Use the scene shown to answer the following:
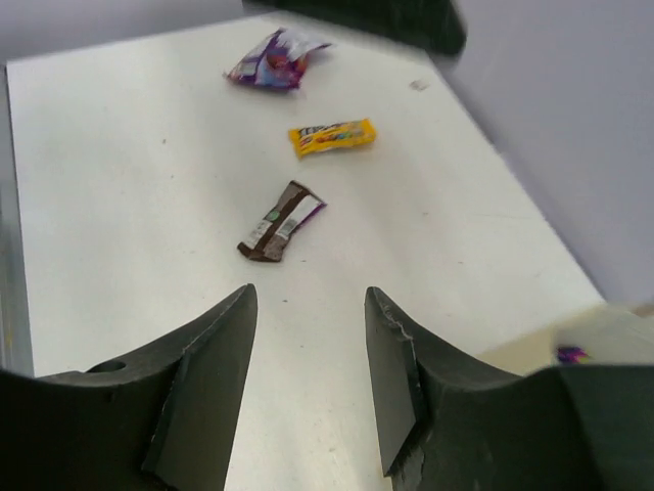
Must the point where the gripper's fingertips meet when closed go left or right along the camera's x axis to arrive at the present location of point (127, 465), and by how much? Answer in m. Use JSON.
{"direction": "left", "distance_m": 0.024}

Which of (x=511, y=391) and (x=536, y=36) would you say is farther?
(x=536, y=36)

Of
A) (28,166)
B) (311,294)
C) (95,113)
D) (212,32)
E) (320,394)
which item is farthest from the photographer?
(212,32)

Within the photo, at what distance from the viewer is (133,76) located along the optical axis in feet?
2.194

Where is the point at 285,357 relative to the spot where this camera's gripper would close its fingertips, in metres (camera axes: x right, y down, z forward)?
(-0.044, 0.110, 0.329)

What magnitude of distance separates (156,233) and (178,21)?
0.458 meters

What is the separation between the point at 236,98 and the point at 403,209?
33.2 centimetres

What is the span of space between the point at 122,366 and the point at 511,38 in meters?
0.653

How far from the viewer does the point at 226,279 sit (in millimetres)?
518

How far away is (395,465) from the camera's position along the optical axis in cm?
8.8

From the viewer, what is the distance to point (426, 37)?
0.160 meters

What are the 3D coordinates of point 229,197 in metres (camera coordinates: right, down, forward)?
(-0.140, -0.077, 0.574)

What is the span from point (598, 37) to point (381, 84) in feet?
1.091

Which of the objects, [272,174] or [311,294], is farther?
[272,174]

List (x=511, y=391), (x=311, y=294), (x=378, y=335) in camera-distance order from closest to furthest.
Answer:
(x=511, y=391) → (x=378, y=335) → (x=311, y=294)

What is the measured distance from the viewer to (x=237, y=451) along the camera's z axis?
0.430 m

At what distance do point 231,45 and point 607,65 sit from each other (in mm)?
584

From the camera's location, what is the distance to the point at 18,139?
0.595m

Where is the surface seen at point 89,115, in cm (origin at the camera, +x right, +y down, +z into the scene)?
(-37.6, -21.5, 62.5)

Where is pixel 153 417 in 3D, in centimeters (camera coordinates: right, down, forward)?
(-2.7, 2.6, 6.2)

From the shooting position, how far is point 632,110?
43.9 cm

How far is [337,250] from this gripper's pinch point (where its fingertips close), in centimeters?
40.0

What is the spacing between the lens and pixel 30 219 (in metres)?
0.537

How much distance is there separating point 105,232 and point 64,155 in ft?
0.511

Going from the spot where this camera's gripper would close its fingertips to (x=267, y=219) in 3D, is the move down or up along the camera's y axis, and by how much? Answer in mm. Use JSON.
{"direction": "up", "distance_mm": 60}

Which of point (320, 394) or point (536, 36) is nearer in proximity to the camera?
point (320, 394)

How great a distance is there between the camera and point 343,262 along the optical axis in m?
0.540
